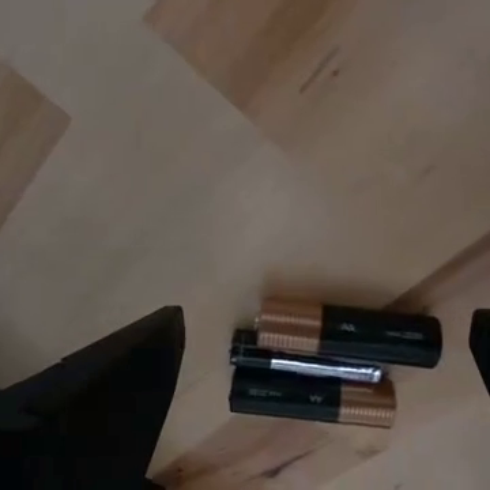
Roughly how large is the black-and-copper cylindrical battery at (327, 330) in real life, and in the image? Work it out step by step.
True size ~ 4.9 cm
Endpoints: (256, 323), (441, 343)
Apparent size = sqrt((441 - 256)**2 + (343 - 323)**2) = 186 px
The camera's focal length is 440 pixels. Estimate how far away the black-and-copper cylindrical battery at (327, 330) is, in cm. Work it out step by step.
Depth = focal length * true size / apparent size = 440 * 4.9 / 186 = 11.6 cm
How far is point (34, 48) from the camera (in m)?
0.097
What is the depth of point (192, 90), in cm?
10.0
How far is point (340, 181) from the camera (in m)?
0.108
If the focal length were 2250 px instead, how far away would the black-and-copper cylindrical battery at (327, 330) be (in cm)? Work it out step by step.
Depth = focal length * true size / apparent size = 2250 * 4.9 / 186 = 59.3 cm
